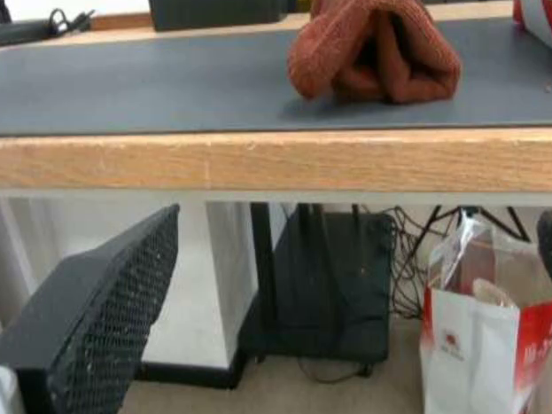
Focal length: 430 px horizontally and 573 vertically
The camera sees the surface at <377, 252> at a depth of 139.5 cm.
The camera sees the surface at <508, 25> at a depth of 46.6 cm.
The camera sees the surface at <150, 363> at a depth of 124.6 cm.
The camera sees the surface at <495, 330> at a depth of 82.8 cm.
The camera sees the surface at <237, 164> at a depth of 24.8 cm.
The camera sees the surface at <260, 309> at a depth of 125.6 cm.
